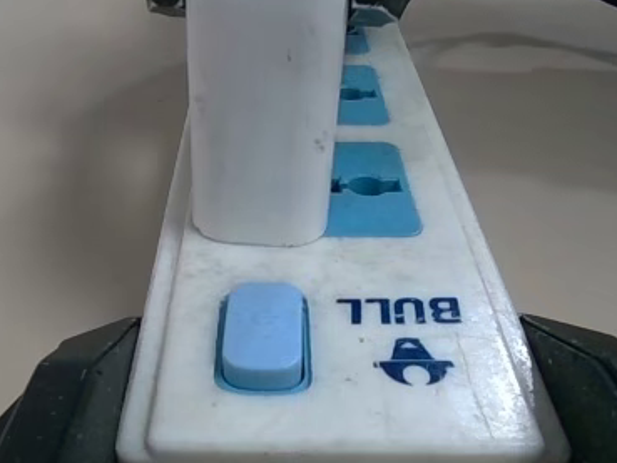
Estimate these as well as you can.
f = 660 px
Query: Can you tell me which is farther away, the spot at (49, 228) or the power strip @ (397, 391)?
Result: the spot at (49, 228)
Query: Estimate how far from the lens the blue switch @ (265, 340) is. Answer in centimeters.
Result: around 8.8 centimeters
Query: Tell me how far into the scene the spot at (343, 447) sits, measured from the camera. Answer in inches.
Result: around 3.1 inches
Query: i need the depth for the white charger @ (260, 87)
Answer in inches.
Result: around 3.7 inches
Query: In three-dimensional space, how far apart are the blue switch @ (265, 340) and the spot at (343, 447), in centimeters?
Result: around 1.8 centimeters
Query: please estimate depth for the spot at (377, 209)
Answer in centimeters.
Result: around 12.0 centimeters
